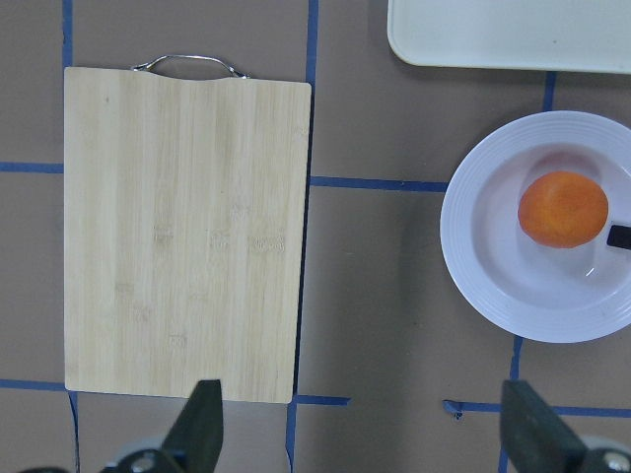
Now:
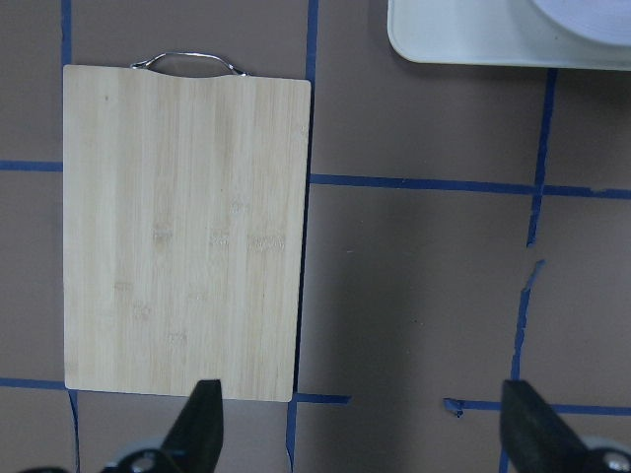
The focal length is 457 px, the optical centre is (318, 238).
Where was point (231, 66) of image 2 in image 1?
[231, 69]
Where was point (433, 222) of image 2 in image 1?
[432, 224]
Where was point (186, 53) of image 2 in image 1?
[187, 56]
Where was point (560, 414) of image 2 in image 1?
[559, 415]
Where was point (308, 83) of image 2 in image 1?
[308, 86]
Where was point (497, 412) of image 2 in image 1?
[496, 413]
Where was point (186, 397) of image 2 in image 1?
[186, 398]
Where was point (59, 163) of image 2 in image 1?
[60, 164]
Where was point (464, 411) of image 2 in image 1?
[464, 413]
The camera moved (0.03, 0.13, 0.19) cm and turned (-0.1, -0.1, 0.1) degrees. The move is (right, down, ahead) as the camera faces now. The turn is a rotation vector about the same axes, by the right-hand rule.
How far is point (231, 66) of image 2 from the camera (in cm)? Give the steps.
Match in image 1: (231, 69)
Lens distortion: small
With the camera's turn undone = (231, 69) rotated by (0.1, 0.1, -0.1) degrees = (231, 68)
Shift in y = 68 - 66 = 2 px, too small to triangulate
Estimated depth ≈ 44.9 cm
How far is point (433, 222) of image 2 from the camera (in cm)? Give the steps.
Match in image 1: (432, 224)
Lens distortion: small
With the camera's turn undone = (432, 224) rotated by (0.1, 0.1, -0.1) degrees = (433, 223)
Shift in y = 223 - 222 = 1 px, too small to triangulate
Estimated depth ≈ 47.1 cm
